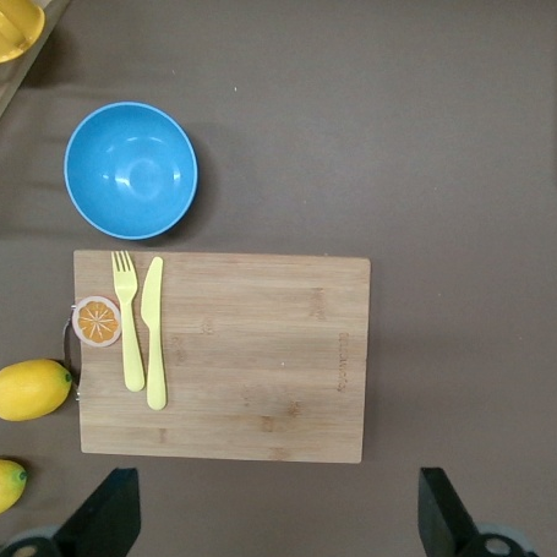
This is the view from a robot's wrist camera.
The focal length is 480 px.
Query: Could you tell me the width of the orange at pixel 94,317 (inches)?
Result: around 2.0 in
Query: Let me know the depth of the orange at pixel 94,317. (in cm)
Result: around 52.9 cm
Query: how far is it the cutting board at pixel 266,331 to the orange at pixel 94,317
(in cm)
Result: around 19.2 cm
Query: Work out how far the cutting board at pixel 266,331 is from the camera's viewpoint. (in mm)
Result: around 530 mm
